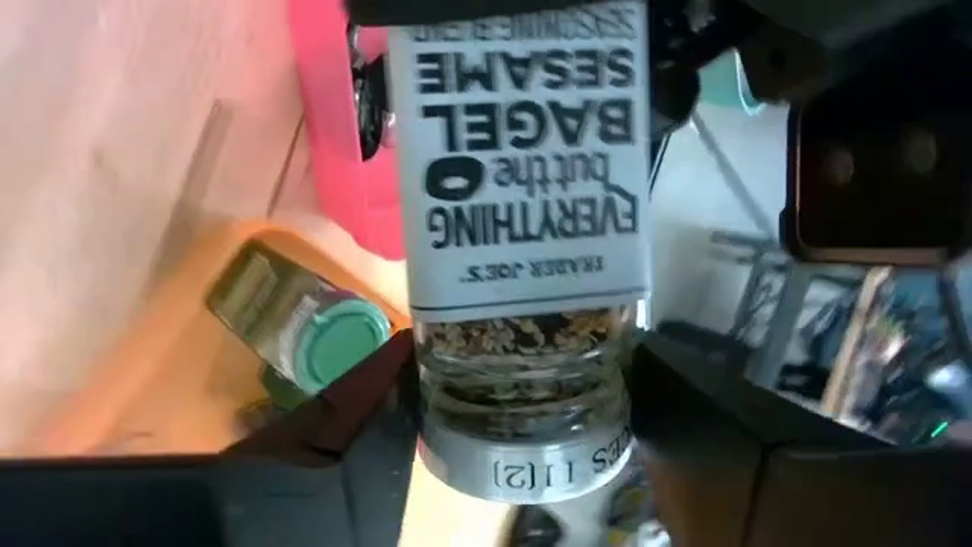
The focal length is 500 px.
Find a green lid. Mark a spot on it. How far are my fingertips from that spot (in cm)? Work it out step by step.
Where the fingertips would meet: at (536, 358), depth ≈ 10.9 cm
Green lid: at (342, 335), depth ≈ 21.1 cm
Forward = object depth − fingertip depth = 21.1 − 10.9 = 10.2 cm
Right of the fingertips ≈ -7.3 cm
Down from the fingertips ≈ 0.8 cm
Straight-line distance = √(forward² + right² + down²) = √(10.2² + (-7.3)² + 0.8²) = 12.6 cm
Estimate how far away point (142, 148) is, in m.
0.233
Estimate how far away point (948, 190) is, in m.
0.101
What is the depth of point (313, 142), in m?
0.284
